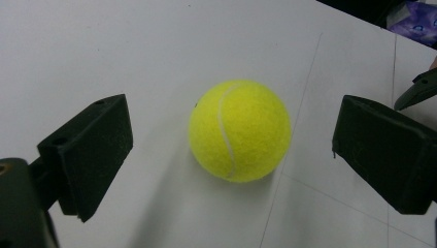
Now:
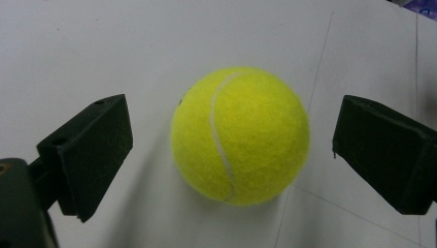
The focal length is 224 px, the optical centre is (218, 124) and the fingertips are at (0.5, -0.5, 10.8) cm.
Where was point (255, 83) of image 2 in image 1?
[249, 91]
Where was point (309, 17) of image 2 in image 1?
[301, 37]
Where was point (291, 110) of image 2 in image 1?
[275, 110]
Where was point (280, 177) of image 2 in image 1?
[267, 157]
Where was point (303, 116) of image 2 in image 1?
[284, 115]
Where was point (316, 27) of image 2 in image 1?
[307, 46]
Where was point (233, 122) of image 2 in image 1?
[234, 118]
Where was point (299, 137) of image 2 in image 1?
[281, 129]
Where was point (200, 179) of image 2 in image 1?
[210, 158]
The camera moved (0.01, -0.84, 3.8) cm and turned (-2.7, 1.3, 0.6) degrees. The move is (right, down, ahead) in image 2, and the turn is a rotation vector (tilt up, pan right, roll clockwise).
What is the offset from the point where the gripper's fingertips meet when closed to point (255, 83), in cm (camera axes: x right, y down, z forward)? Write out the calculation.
Match in image 1: (249, 91)
Lens distortion: small
Without the rotation = (249, 91) rotated by (2.7, -1.3, -0.6) degrees = (244, 80)
Shift in x = 244 − 255 = -11 px
Pixels from centre = 244 − 218 = 26 px
Depth = (focal length × move right − pixels from centre × move ahead) / shift = (224 × 0.01 − 26 × 3.8) / (-11) = (2.24 − 98.8) / (-11) = -96.56 / (-11) = 8.8 cm
Right of the camera = (x − centre x) × depth / focal length = (255 − 218) × 8.8 / 224 = 1.5 cm
Down from the camera = (y − centre y) × depth / focal length = (83 − 124) × 8.8 / 224 = -1.6 cm
Offset = (right, down, depth) − fingertips = (1.5, -1.6, 8.8) − (0.5, -0.5, 10.8) = (1.0, -1.1, -2.0) cm
Would closing now pinch that exact spot? maybe
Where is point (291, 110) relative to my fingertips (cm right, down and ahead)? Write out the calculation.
Match in image 1: (275, 110)
Lens distortion: small
Without the rotation = (275, 110) rotated by (2.7, -1.3, -0.6) degrees = (270, 99)
Shift in x = 270 − 291 = -21 px
Pixels from centre = 270 − 218 = 52 px
Depth = (focal length × move right − pixels from centre × move ahead) / shift = (224 × 0.01 − 52 × 3.8) / (-21) = (2.24 − 197.6) / (-21) = -195.36 / (-21) = 9.3 cm
Right of the camera = (x − centre x) × depth / focal length = (291 − 218) × 9.3 / 224 = 3.0 cm
Down from the camera = (y − centre y) × depth / focal length = (110 − 124) × 9.3 / 224 = -0.6 cm
Offset = (right, down, depth) − fingertips = (3.0, -0.6, 9.3) − (0.5, -0.5, 10.8) = (2.5, -0.1, -1.5) cm
Would closing now pinch that exact spot? maybe
